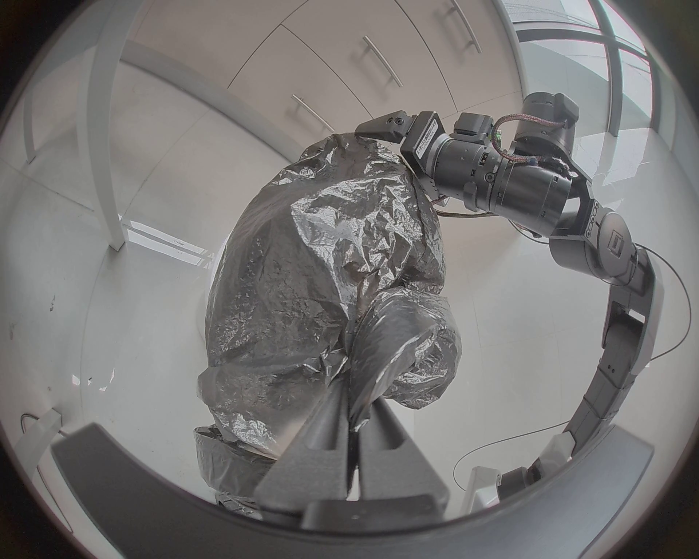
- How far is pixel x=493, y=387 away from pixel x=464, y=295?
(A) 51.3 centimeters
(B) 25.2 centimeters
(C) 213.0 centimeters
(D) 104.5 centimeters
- A
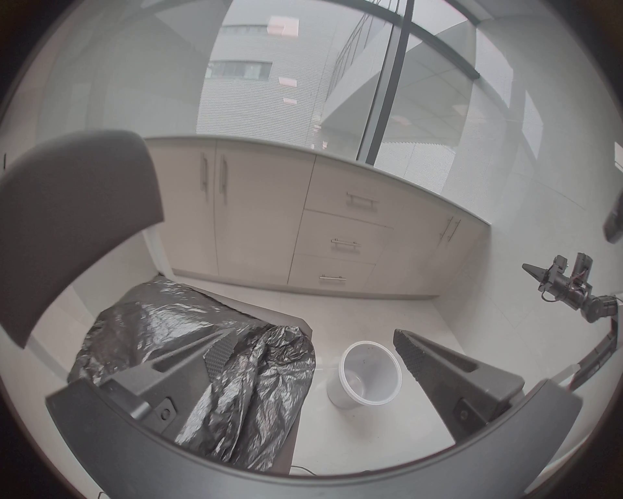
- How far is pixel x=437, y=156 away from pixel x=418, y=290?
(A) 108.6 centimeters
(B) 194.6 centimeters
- A
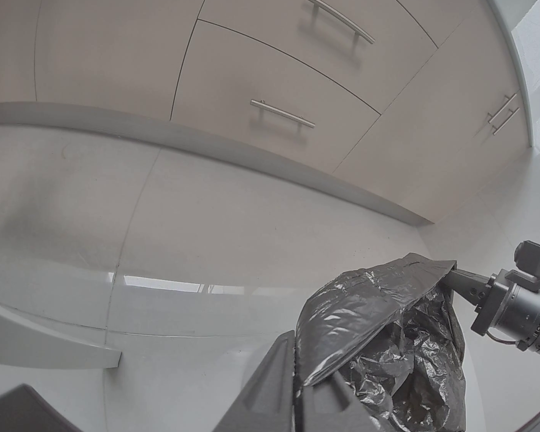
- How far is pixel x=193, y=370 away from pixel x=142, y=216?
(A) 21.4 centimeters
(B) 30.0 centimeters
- B
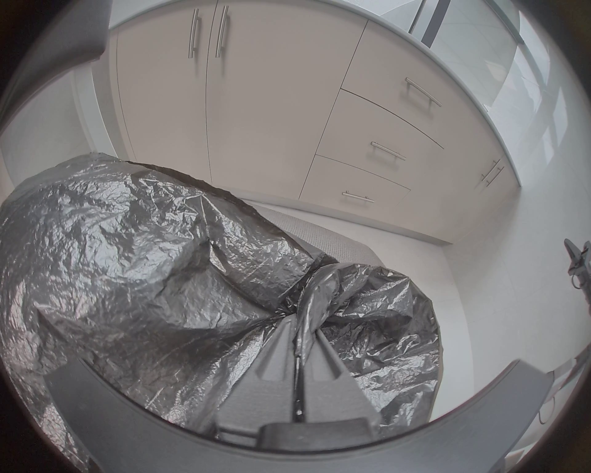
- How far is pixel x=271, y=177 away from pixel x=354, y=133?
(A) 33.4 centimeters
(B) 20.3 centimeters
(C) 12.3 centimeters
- A
